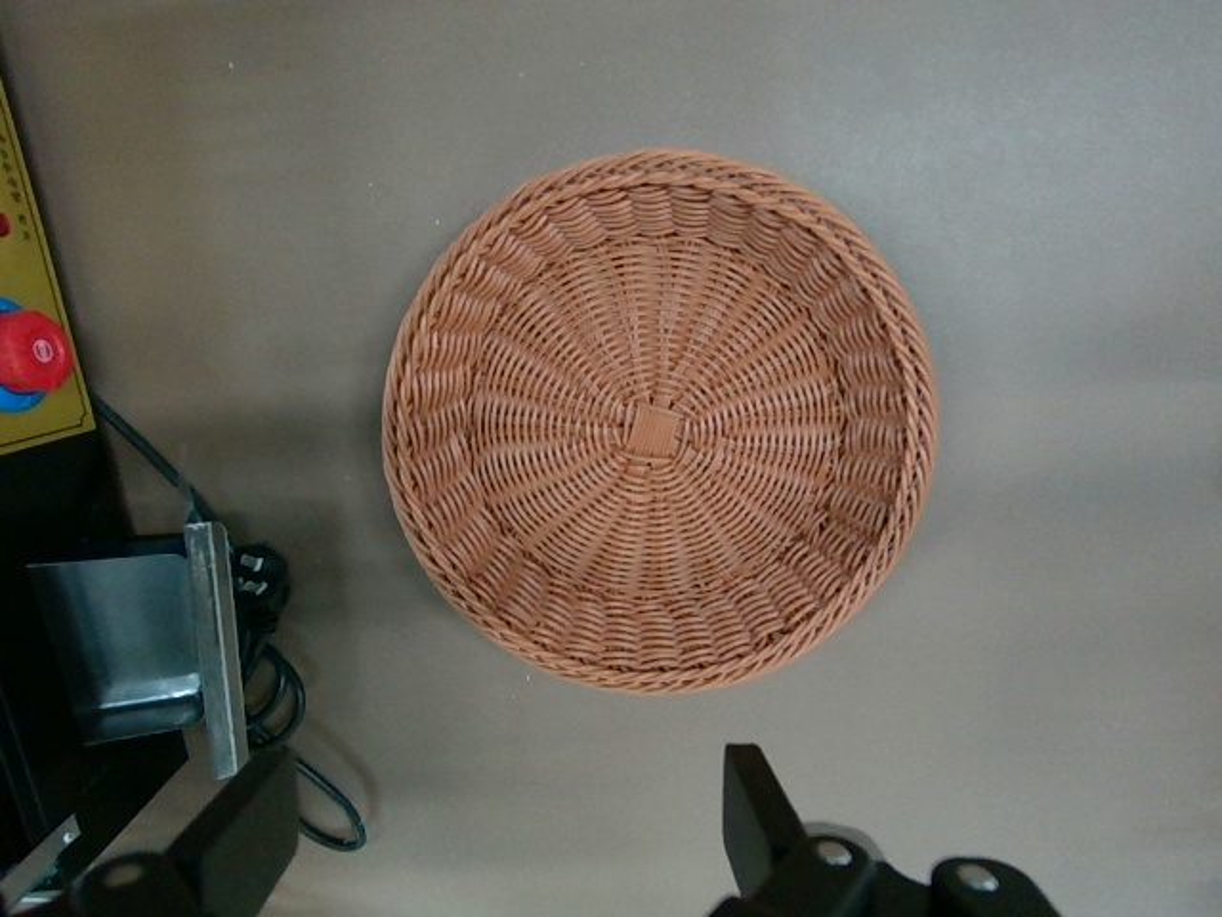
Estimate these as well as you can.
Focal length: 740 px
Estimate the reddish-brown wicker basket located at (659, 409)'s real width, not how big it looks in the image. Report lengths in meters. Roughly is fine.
About 0.29m, judging by the image.

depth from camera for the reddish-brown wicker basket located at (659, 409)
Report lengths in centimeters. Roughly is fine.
Estimated at 43cm.

